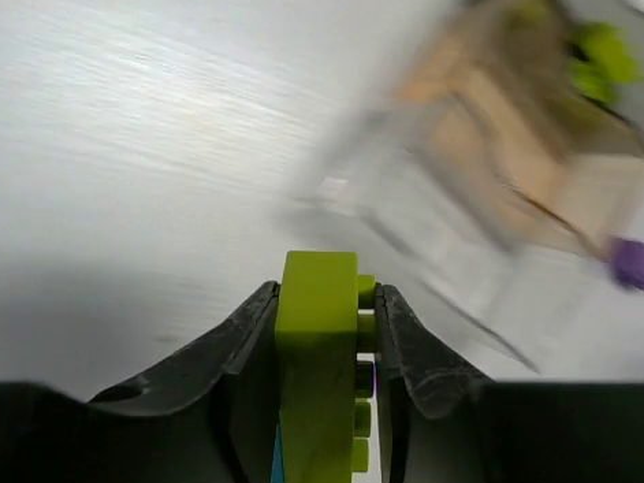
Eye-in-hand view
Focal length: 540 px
Between the surface at 233,208 and the surface at 196,115, the distance is 51 millimetres.
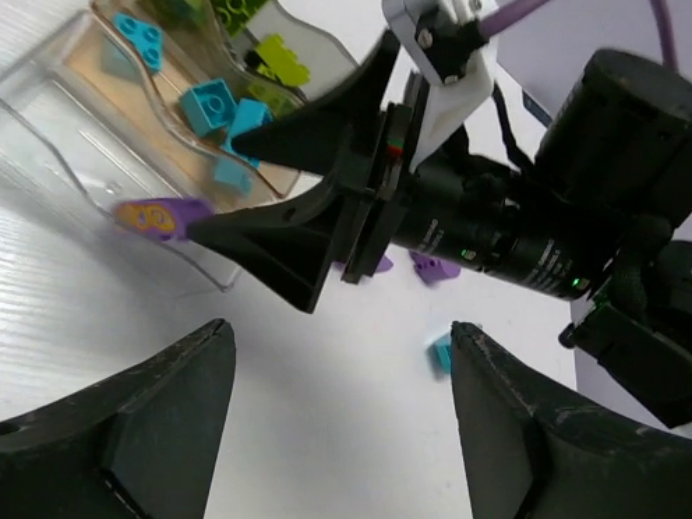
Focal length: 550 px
Between the surface at 329,71 and the surface at 64,166, the distance is 252 millimetres.
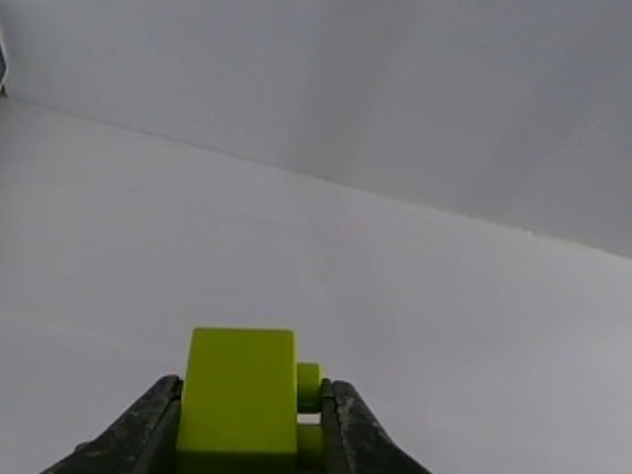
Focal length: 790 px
Between the surface at 156,128 and the surface at 226,339, the distance is 771 millimetres.
